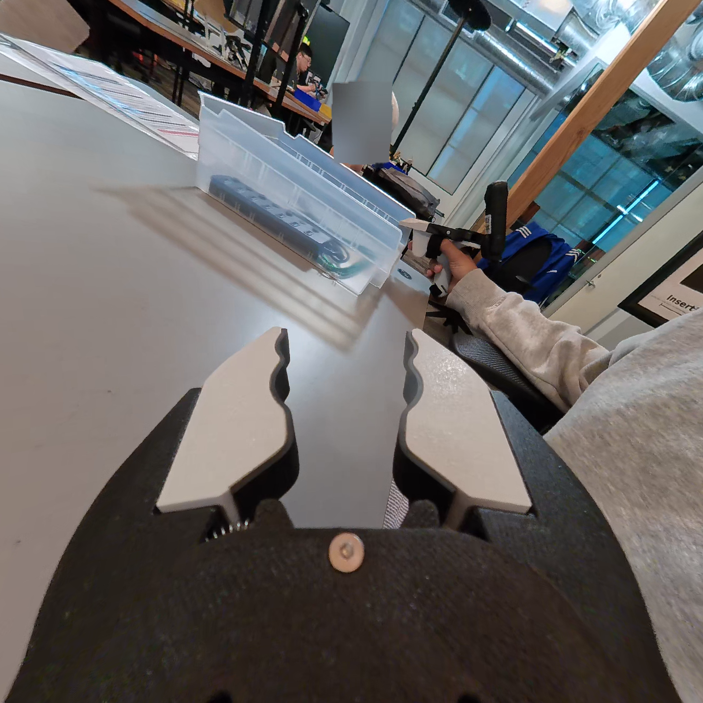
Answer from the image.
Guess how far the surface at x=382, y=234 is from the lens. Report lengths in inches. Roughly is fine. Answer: The surface at x=382, y=234 sits about 14 inches away.
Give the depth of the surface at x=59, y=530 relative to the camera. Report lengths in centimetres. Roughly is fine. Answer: 11 centimetres from the camera.
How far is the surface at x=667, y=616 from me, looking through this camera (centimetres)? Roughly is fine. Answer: It's 16 centimetres away.
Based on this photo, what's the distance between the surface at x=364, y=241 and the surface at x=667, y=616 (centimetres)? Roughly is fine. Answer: The distance is about 38 centimetres.
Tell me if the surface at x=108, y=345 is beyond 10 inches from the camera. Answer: no
